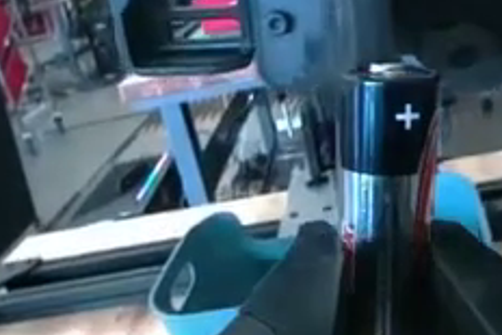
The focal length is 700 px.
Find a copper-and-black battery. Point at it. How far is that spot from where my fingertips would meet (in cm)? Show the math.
Where the fingertips would meet: pixel (392, 258), depth ≈ 11.0 cm
Copper-and-black battery: pixel (388, 111), depth ≈ 9.3 cm
Ahead = object depth − fingertip depth = 9.3 − 11.0 = -1.7 cm
Right of the fingertips ≈ -0.2 cm
Down from the fingertips ≈ -2.2 cm
Total distance = √(ahead² + right² + down²) = √((-1.7)² + (-0.2)² + (-2.2)²) = 2.8 cm
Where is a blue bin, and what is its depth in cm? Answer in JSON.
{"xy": [215, 271], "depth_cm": 49.9}
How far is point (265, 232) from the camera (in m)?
0.608
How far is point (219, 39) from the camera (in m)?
0.190
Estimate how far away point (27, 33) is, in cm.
501.9
